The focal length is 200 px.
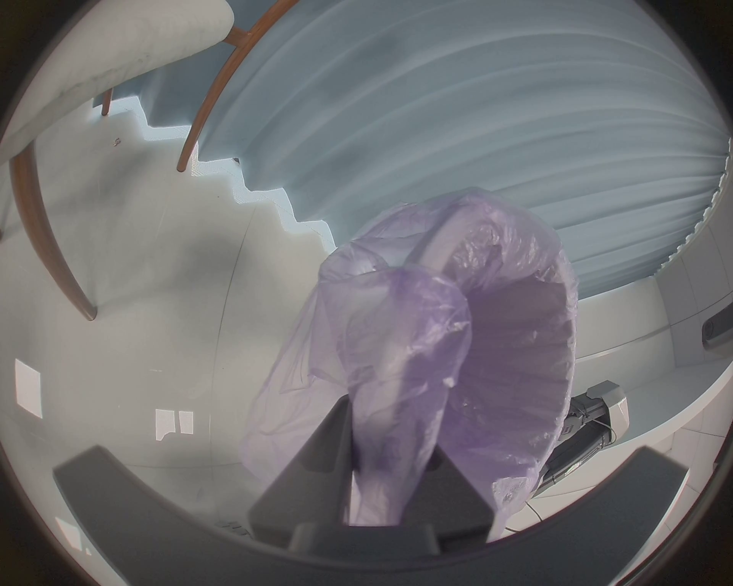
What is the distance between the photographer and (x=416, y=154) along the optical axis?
1.546 feet

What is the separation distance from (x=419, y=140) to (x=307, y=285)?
596 millimetres

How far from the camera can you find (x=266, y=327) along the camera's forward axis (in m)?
0.540

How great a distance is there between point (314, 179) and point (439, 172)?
1.279 ft

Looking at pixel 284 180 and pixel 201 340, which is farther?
pixel 284 180

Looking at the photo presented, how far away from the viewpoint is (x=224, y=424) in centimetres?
36.6

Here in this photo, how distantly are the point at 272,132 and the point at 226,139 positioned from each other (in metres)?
0.126

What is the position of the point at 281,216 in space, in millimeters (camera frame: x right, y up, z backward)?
(-324, 295, -686)

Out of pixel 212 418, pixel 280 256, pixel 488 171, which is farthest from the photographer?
pixel 280 256

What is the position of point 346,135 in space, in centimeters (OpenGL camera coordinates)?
(-5.3, 39.7, -41.1)

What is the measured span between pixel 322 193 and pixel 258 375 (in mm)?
591

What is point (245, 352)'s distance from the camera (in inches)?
18.06

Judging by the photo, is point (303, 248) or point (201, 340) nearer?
point (201, 340)

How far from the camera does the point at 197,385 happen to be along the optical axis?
34.4 cm

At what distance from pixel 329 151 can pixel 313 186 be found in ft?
0.533

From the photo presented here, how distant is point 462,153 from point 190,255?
0.769 meters

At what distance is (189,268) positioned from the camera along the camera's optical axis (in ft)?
1.222

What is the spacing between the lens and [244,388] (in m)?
0.438

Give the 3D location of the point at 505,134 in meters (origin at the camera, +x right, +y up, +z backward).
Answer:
(0.374, 0.434, -0.372)

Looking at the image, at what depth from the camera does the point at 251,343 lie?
18.92 inches

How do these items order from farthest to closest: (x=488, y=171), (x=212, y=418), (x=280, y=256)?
1. (x=280, y=256)
2. (x=488, y=171)
3. (x=212, y=418)

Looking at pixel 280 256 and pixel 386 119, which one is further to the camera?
pixel 280 256

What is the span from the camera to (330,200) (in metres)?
0.627
